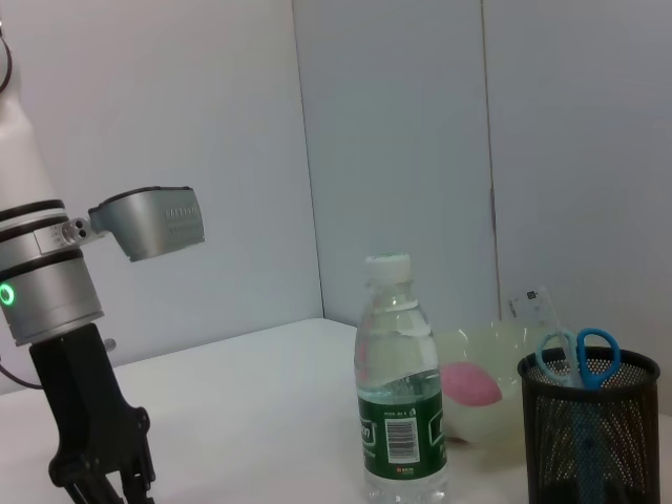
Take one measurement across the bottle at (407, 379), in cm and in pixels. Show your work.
Real span: about 5.7 cm
Endpoints: (356, 384), (439, 377)
Apparent span = sqrt((439 - 356)^2 + (384 - 377)^2) = 83 px
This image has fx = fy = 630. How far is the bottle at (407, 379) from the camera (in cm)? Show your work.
Distance from the camera = focal length * real span / apparent span = 630 * 5.7 / 83 = 43.3 cm
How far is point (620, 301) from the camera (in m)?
0.574
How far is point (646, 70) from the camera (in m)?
0.520
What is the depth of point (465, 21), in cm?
67.4
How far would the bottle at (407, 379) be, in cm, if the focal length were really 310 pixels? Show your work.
Distance from the camera = focal length * real span / apparent span = 310 * 5.7 / 83 = 21.3 cm
